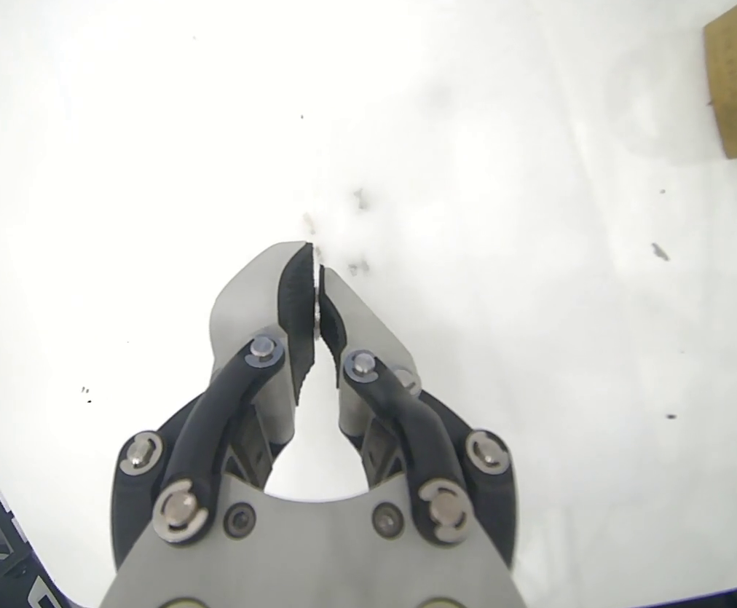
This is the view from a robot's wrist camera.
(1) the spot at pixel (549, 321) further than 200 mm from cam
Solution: no
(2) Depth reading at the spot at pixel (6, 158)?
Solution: Roughly 172 mm from the viewpoint.
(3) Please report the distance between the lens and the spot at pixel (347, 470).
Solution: Looks like 176 mm.
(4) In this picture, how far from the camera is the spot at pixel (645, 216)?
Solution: Roughly 127 mm from the viewpoint.
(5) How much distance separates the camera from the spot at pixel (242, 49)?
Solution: It's roughly 133 mm from the lens.
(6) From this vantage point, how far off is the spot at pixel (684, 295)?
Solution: That's 132 mm.
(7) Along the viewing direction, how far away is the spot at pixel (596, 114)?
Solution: Maybe 121 mm.
